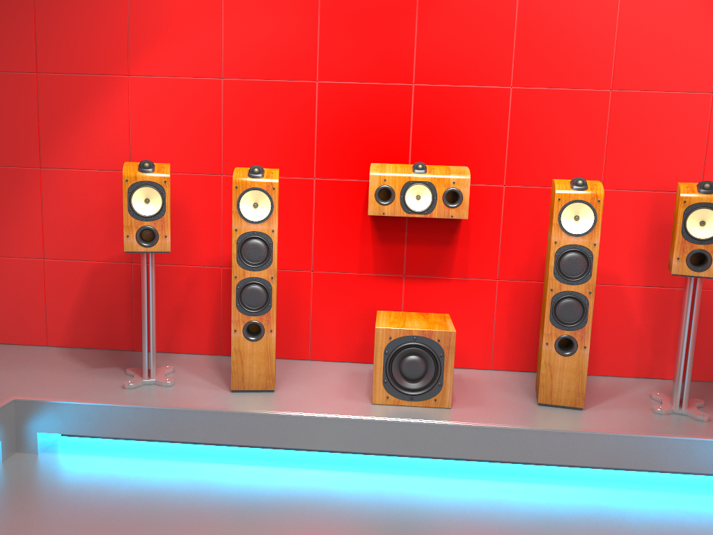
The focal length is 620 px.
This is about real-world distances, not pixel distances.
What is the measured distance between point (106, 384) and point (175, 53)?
172cm

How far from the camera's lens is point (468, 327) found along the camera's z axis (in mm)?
3347

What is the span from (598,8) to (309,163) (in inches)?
64.7

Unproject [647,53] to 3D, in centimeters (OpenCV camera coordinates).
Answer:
(146, -107, 309)

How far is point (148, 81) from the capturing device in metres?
3.26

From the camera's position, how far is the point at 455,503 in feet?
8.05

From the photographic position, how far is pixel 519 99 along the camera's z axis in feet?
10.4

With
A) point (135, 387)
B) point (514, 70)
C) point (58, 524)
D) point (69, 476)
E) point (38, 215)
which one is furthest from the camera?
point (38, 215)

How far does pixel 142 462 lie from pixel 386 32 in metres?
2.37

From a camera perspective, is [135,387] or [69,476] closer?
[69,476]

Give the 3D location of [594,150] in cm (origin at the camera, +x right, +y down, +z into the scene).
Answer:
(122, -60, 318)

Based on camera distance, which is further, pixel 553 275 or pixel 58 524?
pixel 553 275

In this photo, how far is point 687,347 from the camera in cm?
284

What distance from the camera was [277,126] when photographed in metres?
3.25

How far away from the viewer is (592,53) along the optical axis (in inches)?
122

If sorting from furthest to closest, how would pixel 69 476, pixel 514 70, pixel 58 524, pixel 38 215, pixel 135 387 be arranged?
pixel 38 215
pixel 514 70
pixel 135 387
pixel 69 476
pixel 58 524

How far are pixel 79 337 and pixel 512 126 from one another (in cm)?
263

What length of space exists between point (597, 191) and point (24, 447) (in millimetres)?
2766

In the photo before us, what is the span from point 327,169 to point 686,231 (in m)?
1.78

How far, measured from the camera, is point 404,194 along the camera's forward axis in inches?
119

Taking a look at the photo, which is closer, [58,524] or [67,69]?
[58,524]

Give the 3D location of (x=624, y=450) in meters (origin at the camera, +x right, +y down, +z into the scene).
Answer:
(1.12, 0.76, 2.58)

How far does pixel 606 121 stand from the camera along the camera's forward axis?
10.3 feet
